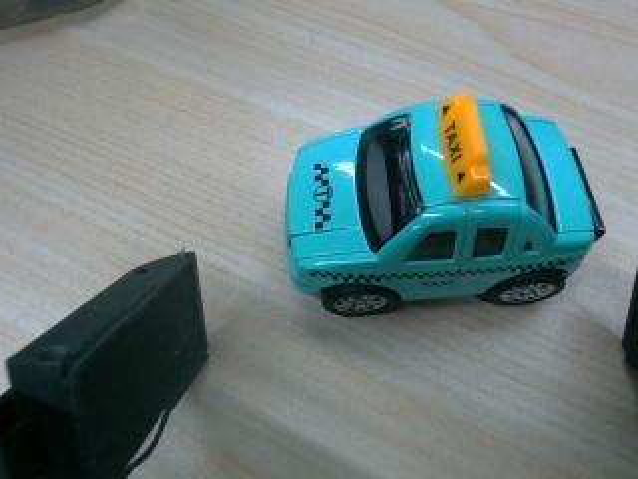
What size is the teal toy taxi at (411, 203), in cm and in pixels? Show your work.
Real size ≈ 6.3 cm
Edge pixels: (287, 212), (591, 192)
Size in pixels = sqrt((591 - 287)^2 + (212 - 192)^2) = 305 px
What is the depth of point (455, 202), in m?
0.076
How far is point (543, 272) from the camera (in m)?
0.090
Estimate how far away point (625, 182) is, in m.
0.117
